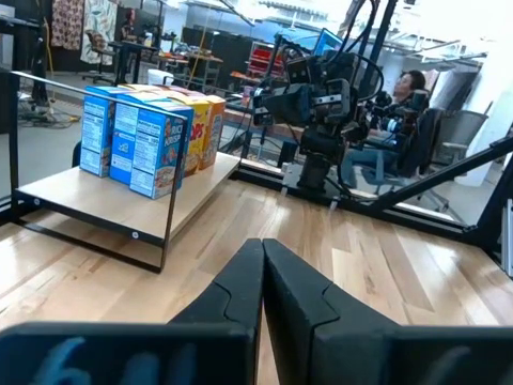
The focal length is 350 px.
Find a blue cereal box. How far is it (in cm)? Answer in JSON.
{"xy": [140, 97], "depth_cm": 46.2}
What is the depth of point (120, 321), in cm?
31.2
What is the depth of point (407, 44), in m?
3.690
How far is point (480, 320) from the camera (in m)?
0.446
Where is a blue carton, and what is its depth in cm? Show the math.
Position in the image: (159, 129)
Edge pixels: (143, 193), (157, 100)
Size in pixels = √((157 - 143)² + (193 - 100)²) = 94 px
True size ≈ 12.4 cm
Depth = focal length × true size / size in pixels = 350 × 12.4 / 94 = 46.2 cm
